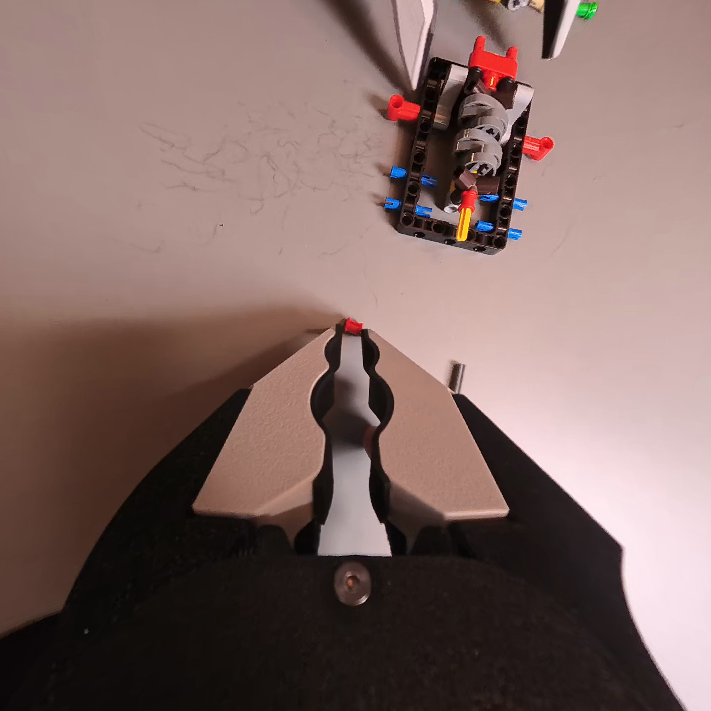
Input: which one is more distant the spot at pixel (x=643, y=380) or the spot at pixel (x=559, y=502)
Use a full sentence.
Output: Of the spot at pixel (x=643, y=380) and the spot at pixel (x=559, y=502), the one sitting further away is the spot at pixel (x=643, y=380).
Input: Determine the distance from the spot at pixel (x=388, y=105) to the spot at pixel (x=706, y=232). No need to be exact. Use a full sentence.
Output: The estimated distance from the spot at pixel (x=706, y=232) to the spot at pixel (x=388, y=105) is 19 cm.
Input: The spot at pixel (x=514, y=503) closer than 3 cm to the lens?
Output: no
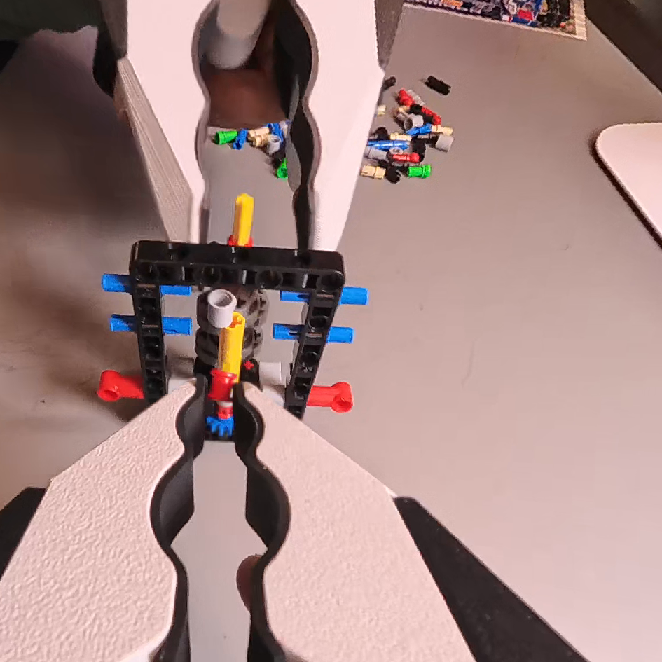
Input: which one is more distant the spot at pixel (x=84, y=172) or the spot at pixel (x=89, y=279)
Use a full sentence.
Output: Of the spot at pixel (x=84, y=172) and the spot at pixel (x=89, y=279), the one sitting further away is the spot at pixel (x=84, y=172).
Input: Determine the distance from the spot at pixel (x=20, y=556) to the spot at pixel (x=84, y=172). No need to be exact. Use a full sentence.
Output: The estimated distance from the spot at pixel (x=84, y=172) to the spot at pixel (x=20, y=556) is 27 cm.
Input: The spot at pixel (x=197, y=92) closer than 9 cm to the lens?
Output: no
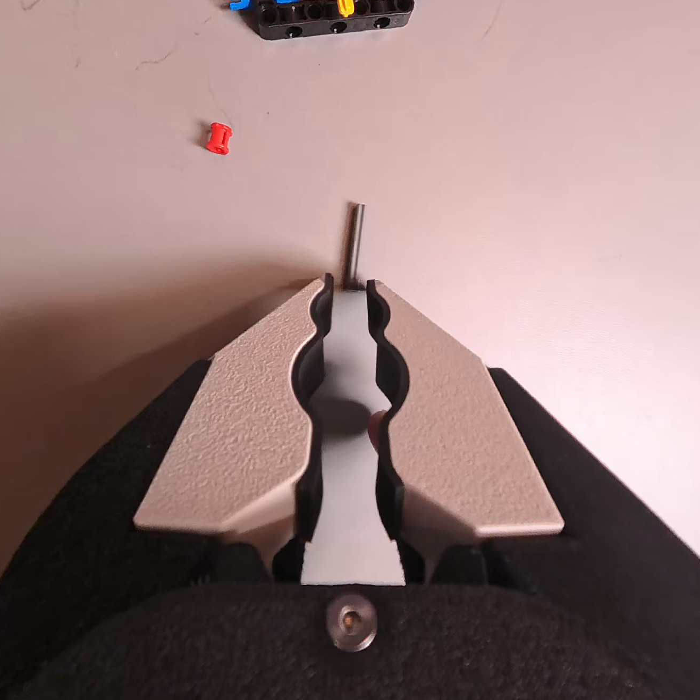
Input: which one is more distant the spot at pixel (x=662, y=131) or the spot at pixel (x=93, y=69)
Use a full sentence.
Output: Of the spot at pixel (x=662, y=131) and the spot at pixel (x=93, y=69), the one sitting further away is the spot at pixel (x=662, y=131).
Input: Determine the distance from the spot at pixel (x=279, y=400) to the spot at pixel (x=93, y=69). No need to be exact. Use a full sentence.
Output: The estimated distance from the spot at pixel (x=93, y=69) to the spot at pixel (x=279, y=400) is 14 cm.
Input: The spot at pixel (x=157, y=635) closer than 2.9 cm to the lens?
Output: no
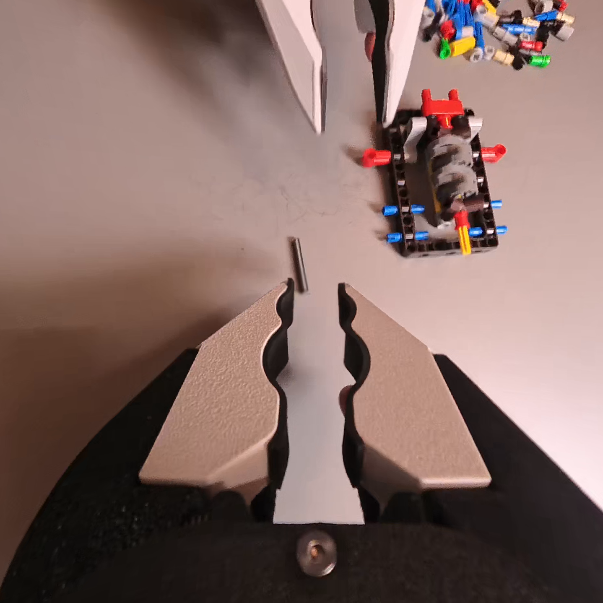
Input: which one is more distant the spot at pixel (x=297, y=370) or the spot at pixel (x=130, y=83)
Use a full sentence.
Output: Of the spot at pixel (x=297, y=370) and the spot at pixel (x=130, y=83), the one sitting further away is the spot at pixel (x=130, y=83).
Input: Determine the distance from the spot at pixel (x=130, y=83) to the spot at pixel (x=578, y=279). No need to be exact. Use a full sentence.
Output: The estimated distance from the spot at pixel (x=578, y=279) to the spot at pixel (x=130, y=83) is 29 cm.
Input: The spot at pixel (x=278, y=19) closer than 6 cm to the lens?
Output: no
